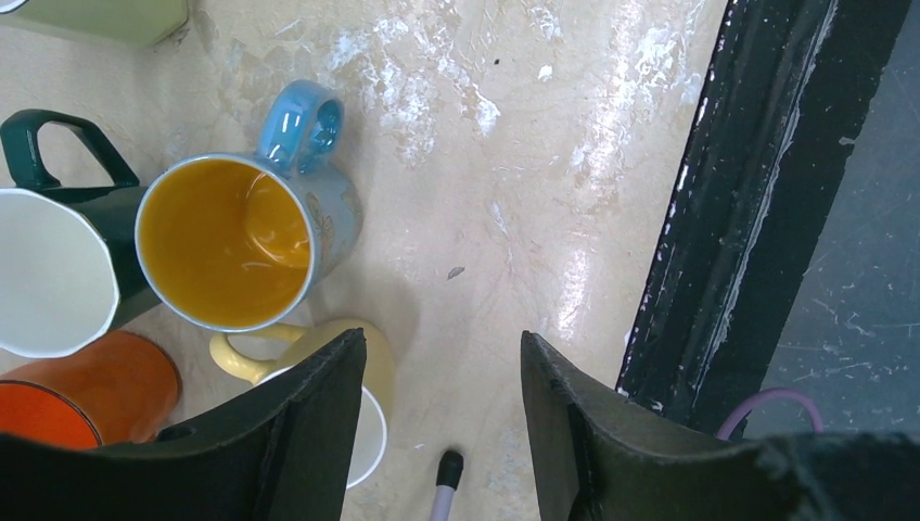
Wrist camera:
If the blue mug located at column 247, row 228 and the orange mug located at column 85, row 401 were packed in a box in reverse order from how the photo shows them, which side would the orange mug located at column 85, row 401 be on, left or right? right
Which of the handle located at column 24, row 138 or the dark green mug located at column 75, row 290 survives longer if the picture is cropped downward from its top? the dark green mug
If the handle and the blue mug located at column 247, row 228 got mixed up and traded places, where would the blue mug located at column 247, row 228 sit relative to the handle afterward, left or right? left
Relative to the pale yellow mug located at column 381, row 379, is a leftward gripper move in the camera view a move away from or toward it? toward
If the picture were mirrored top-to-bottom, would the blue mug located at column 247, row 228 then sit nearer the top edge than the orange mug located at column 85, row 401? no
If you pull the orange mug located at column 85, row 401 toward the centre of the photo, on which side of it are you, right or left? right
